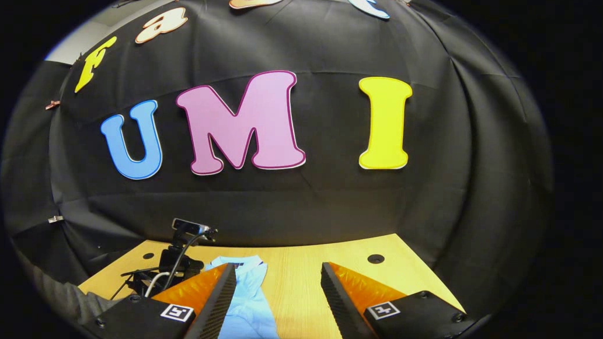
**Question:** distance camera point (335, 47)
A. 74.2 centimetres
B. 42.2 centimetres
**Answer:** B

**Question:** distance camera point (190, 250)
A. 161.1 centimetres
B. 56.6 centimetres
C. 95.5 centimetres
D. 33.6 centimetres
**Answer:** B

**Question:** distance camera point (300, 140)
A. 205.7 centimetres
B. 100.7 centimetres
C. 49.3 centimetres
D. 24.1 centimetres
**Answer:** C

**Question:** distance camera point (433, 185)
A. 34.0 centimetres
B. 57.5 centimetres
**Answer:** B

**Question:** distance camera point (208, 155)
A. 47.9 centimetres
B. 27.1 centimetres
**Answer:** A

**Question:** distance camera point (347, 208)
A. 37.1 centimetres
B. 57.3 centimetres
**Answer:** B

